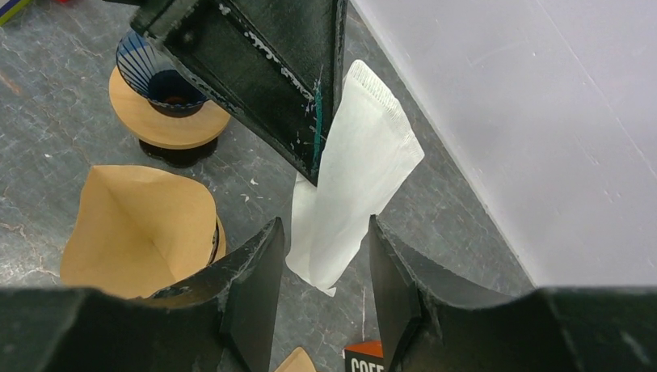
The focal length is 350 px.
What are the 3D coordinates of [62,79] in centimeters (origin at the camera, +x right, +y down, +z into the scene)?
(-31.6, -12.6, 41.3)

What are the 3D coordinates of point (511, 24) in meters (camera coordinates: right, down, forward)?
(0.265, -0.233, 0.499)

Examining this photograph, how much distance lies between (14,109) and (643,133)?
74.6cm

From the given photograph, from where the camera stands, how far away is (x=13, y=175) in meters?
0.36

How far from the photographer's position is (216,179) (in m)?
0.45

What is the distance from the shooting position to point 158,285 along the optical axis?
0.826 ft

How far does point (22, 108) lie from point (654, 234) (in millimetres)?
804

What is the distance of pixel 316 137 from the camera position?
137 millimetres

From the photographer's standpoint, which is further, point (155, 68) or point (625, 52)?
point (625, 52)

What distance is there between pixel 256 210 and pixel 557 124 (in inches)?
17.68

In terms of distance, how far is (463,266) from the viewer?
56.7 centimetres

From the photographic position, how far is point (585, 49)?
1.466 ft

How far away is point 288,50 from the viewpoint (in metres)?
0.12

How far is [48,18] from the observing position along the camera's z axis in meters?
0.43

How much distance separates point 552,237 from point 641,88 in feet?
0.85

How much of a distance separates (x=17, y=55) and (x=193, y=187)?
33.6 cm

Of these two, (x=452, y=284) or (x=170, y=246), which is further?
(x=170, y=246)

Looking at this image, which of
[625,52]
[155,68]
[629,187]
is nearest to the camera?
[155,68]

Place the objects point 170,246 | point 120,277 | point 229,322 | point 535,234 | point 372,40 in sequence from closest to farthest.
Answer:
point 229,322, point 120,277, point 170,246, point 535,234, point 372,40

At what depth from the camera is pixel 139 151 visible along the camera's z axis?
423 millimetres

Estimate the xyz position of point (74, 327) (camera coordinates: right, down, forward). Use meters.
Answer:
(-0.024, 0.013, 0.032)

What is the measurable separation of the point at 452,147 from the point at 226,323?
2.087 feet

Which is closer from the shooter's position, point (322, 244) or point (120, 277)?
point (322, 244)
